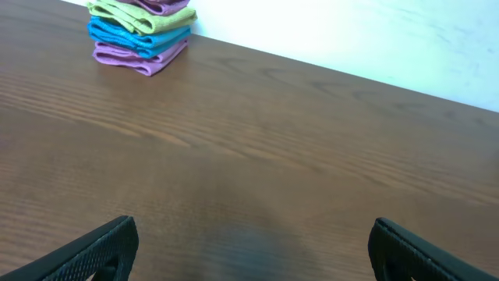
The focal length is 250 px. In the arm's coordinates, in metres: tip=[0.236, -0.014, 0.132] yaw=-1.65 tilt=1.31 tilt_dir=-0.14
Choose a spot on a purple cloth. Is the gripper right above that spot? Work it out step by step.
Purple cloth: pixel (111, 55)
Where the gripper would land: below the picture
Error right in the picture ~ -0.199 m
Error up in the picture ~ 0.339 m
Picture right, in the arm's axes = (cos(yaw), sin(yaw)) = (cos(-1.65), sin(-1.65)) = (-0.079, -0.997)
Picture up, in the arm's axes = (-sin(yaw), cos(yaw)) = (0.997, -0.079)
Move = error right * picture right + error up * picture up = -0.199 * (-0.079, -0.997) + 0.339 * (0.997, -0.079) = (0.354, 0.172) m
New position = tip + move = (0.236, -0.014) + (0.354, 0.172) = (0.590, 0.158) m
Length of the move = sqrt(0.354**2 + 0.172**2) = 0.394 m
Lined up (within 0.02 m)? 0.394 >= 0.02, so no
